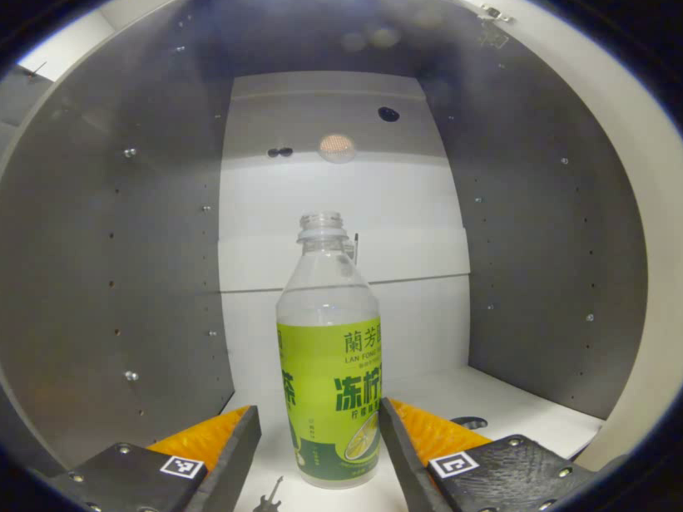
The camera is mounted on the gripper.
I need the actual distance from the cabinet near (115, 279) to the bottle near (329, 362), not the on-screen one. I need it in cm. Just about 13.1 cm.
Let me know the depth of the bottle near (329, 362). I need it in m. Looks like 0.118 m.
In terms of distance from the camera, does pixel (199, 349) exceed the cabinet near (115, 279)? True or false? True
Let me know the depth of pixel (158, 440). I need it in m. I'd say 0.103 m.
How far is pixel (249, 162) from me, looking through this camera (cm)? The camera is 34.1 cm from pixel (249, 162).
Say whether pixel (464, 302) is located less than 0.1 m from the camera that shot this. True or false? False
